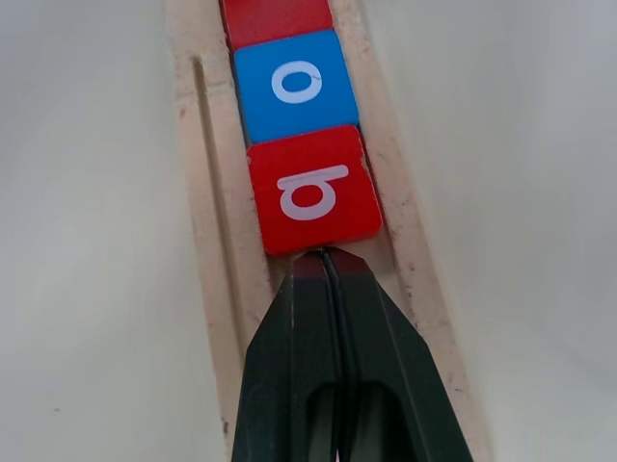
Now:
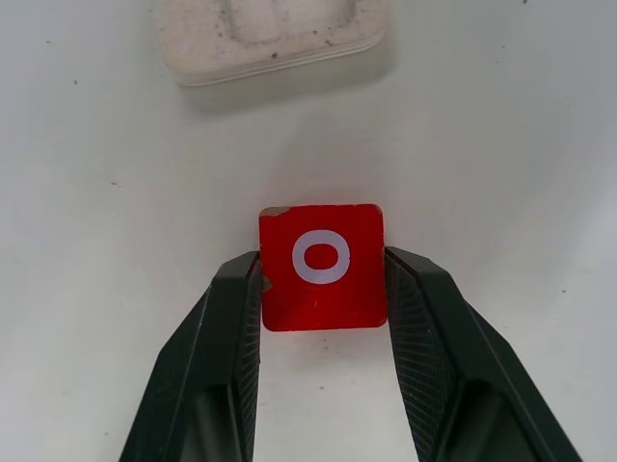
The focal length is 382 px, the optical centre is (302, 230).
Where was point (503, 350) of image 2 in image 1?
on the gripper
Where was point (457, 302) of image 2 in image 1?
on the gripper
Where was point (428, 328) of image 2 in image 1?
on the gripper
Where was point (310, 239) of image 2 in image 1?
moved
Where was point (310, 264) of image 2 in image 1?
moved
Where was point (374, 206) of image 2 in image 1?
moved
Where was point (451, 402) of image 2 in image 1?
on the gripper
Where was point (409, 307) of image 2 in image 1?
on the gripper
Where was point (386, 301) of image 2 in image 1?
on the gripper
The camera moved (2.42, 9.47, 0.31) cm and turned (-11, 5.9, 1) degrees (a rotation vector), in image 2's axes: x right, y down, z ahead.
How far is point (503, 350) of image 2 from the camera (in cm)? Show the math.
In image 1: it moves with the camera, so can't triangulate
Depth by eye ≈ 6.2 cm
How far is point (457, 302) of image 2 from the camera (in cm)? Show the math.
In image 1: it moves with the camera, so can't triangulate
Depth by eye ≈ 6.9 cm
